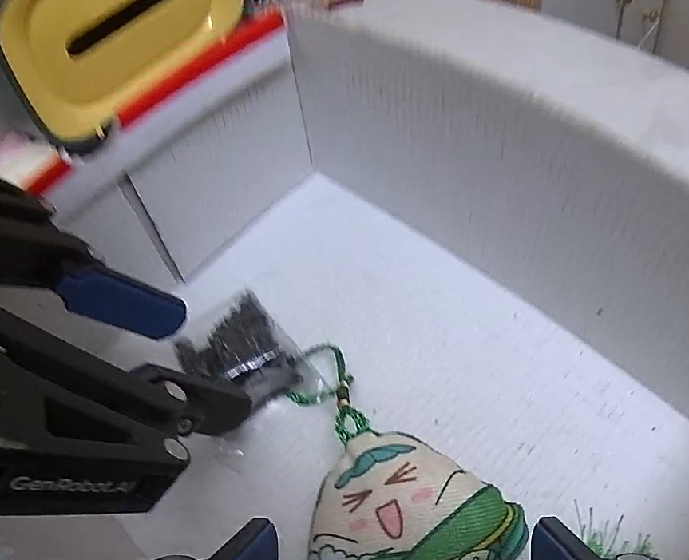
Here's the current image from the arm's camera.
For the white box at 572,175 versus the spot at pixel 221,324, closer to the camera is the white box at 572,175.
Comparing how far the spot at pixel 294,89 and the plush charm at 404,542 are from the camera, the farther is the spot at pixel 294,89.
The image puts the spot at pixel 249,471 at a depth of 0.226 m.
